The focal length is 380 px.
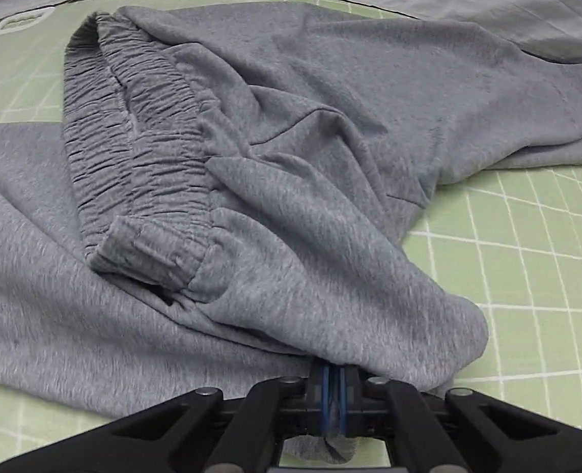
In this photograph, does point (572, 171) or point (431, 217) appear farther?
point (572, 171)

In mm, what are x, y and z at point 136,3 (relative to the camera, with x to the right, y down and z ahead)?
(-164, -243, 325)

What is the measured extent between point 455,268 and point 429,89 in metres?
0.174

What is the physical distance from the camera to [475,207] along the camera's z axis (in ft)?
0.781

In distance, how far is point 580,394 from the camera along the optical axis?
17.4 cm

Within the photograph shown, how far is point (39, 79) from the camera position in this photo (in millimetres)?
250

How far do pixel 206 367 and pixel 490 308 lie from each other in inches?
6.16

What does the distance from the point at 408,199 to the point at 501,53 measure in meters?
0.320

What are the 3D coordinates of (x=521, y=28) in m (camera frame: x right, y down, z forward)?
(0.315, -0.313, 0.428)

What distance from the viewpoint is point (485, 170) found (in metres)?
0.260

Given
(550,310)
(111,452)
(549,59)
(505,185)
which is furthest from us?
(549,59)

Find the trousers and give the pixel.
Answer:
(316, 189)

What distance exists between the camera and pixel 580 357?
0.618 ft

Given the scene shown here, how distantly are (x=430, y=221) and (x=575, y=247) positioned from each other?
133 millimetres

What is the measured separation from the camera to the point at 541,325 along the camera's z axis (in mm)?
197

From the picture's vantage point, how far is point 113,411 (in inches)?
5.74

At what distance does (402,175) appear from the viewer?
0.747 feet

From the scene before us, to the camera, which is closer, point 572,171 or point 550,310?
point 550,310
